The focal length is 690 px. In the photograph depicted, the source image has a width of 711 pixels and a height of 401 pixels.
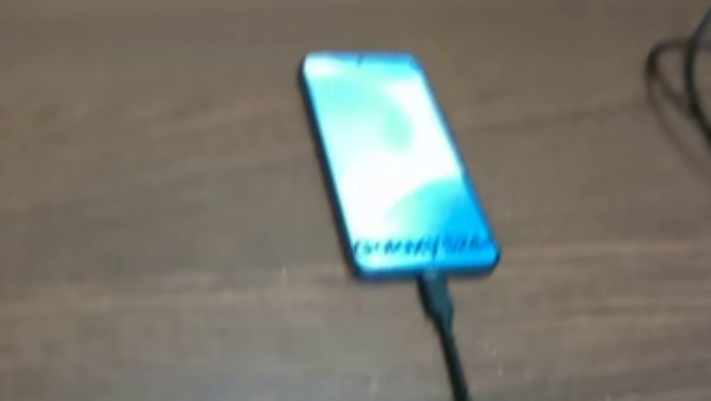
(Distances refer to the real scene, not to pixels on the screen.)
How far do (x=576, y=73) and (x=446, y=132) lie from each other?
13.6 centimetres

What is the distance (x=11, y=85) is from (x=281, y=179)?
0.160 metres

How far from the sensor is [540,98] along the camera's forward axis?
46.0 centimetres

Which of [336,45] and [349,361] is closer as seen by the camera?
[349,361]

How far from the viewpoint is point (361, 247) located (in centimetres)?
33.3

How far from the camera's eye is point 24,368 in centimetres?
25.8

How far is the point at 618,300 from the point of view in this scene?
361mm

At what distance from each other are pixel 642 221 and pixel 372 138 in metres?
0.153

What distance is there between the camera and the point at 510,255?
0.363m

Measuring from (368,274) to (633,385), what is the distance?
0.127m

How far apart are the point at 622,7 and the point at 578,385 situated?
351 mm

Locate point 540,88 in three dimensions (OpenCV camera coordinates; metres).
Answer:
(0.115, -0.072, 0.467)

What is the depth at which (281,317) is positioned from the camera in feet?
1.000

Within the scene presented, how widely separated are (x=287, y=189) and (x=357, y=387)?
112mm

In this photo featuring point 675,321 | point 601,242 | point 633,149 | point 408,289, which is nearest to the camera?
point 408,289

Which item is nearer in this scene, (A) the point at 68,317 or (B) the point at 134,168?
(A) the point at 68,317

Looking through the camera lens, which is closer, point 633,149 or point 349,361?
point 349,361

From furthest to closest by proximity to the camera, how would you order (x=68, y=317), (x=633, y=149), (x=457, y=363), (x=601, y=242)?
(x=633, y=149), (x=601, y=242), (x=457, y=363), (x=68, y=317)

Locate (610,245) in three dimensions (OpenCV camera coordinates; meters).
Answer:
(0.130, 0.024, 0.385)

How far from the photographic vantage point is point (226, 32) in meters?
0.435

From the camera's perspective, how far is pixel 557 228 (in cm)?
38.4

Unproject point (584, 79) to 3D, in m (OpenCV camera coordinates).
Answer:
(0.148, -0.080, 0.486)

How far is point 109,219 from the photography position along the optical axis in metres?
0.316
